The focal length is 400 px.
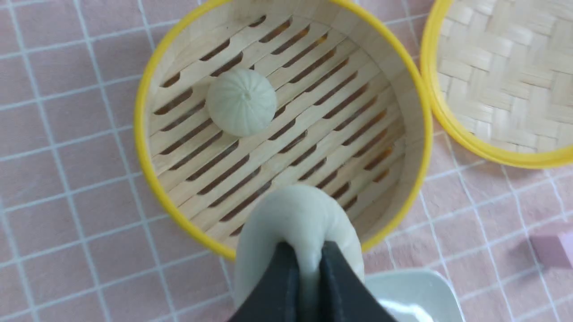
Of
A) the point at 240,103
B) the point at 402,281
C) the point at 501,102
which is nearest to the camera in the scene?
the point at 240,103

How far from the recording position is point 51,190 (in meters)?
0.320

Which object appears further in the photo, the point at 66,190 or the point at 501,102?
the point at 501,102

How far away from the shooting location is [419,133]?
0.323 meters

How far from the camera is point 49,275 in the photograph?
12.30 inches

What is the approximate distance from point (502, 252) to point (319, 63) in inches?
10.13

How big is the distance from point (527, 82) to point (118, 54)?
0.392 m

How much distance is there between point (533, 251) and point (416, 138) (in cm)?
19.5

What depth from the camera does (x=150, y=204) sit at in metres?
0.333

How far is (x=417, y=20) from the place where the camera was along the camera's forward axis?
39.7 centimetres

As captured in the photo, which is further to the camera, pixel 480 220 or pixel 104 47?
pixel 480 220

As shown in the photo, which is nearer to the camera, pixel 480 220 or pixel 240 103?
pixel 240 103

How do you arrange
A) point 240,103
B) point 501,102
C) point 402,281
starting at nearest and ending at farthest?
point 240,103 < point 402,281 < point 501,102

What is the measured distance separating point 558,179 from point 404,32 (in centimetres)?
22.5

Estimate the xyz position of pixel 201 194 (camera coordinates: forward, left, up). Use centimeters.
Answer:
(31.4, 6.8, -2.2)

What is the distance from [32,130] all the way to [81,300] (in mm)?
140

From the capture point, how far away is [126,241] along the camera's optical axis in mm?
326

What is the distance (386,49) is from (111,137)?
0.236 m

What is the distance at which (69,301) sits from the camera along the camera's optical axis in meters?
0.313

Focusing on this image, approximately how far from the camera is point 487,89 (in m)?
0.411

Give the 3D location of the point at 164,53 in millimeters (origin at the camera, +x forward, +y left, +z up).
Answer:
(290, 89, 81)

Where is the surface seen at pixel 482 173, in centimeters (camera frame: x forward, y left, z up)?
(40.8, -19.4, -0.7)

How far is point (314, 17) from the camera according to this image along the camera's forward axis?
13.61 inches
